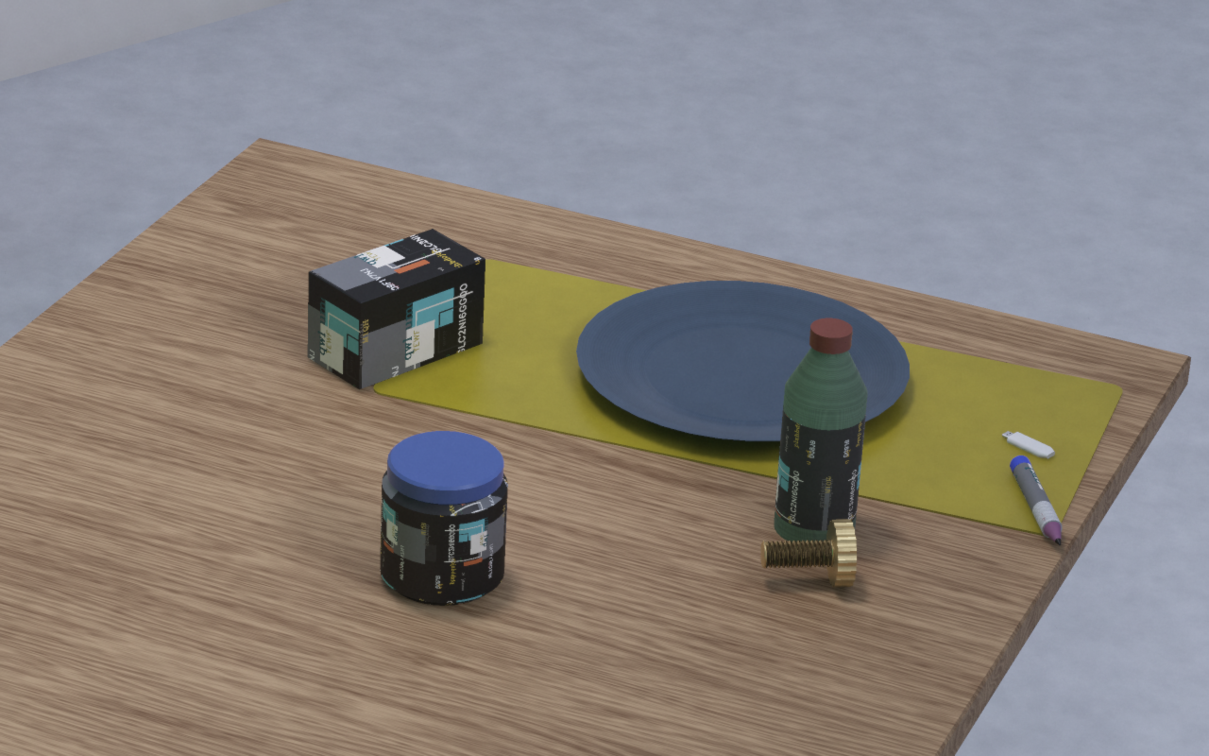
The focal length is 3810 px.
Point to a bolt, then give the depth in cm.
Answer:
[818, 553], 269.8 cm

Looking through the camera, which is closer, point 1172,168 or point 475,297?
point 475,297

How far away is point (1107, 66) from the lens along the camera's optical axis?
5.641 m

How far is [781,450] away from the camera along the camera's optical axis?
274.3 cm

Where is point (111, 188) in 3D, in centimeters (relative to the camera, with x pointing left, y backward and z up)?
(66.3, -512.9, 25.5)

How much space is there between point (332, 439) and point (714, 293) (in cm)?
37.4

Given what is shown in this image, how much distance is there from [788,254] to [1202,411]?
2.064 feet

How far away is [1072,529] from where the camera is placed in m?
2.797

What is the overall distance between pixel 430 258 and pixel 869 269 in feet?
6.972

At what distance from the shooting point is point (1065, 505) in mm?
2824

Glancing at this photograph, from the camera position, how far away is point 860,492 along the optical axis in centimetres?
282.5

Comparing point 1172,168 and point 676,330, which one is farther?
point 1172,168

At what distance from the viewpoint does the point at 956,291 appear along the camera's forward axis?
498.3 centimetres

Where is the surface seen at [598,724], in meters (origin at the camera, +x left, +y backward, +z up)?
(0.004, -2.545, -0.231)

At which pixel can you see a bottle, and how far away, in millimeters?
(821, 437), 2712 millimeters

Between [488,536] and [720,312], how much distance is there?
46.4 centimetres

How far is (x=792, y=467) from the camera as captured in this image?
2.734m

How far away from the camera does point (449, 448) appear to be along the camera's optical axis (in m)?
2.664

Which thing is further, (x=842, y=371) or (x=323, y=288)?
(x=323, y=288)
